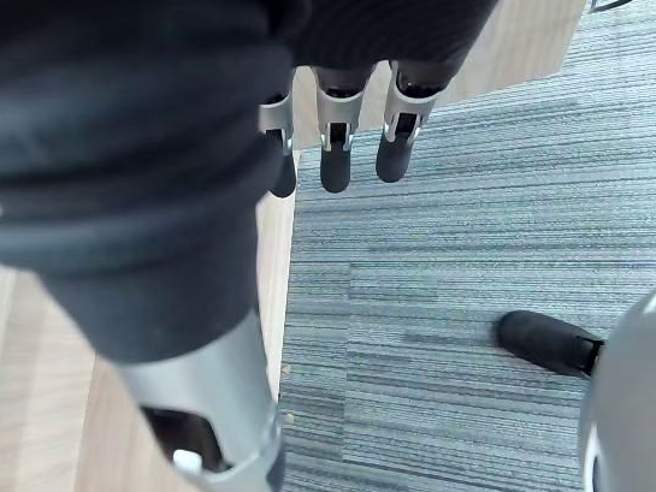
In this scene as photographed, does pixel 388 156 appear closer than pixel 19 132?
No

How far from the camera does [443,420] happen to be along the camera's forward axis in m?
0.547

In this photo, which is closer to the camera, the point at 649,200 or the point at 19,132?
the point at 19,132

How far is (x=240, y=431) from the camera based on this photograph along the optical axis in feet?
0.196

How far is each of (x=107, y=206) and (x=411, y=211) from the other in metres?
0.618

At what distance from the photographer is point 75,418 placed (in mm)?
626

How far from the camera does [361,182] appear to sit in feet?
2.209

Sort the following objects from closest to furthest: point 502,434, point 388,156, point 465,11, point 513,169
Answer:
1. point 465,11
2. point 388,156
3. point 502,434
4. point 513,169

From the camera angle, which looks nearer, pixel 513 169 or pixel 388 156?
pixel 388 156

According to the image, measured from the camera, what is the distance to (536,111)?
0.605 metres

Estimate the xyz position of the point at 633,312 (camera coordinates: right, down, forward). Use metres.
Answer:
(0.147, 0.032, 0.186)

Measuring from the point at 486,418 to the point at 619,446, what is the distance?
1.384 feet

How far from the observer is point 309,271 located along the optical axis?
2.194 ft

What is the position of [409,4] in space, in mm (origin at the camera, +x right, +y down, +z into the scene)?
(14, -42, 66)

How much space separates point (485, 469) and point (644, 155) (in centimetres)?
49.1

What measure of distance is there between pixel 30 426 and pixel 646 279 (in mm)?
940

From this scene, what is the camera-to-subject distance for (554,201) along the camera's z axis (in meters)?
0.569

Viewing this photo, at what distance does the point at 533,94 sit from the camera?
0.611 m

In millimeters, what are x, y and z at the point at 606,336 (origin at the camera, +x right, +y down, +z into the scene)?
(368, 121, 510)

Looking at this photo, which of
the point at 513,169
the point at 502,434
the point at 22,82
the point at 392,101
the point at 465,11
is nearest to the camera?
the point at 22,82

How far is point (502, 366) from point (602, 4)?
1.901ft

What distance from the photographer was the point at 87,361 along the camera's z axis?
2.134 feet

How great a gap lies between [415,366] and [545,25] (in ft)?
1.595
